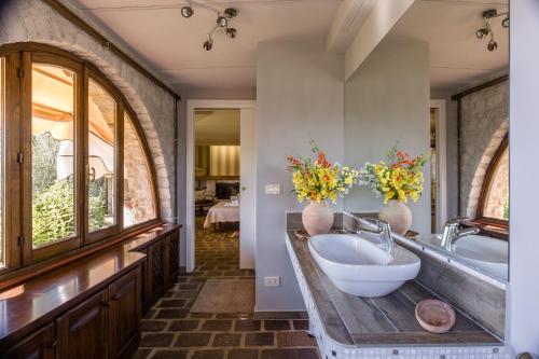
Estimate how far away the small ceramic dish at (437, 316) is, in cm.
107.6
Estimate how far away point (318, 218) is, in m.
2.471
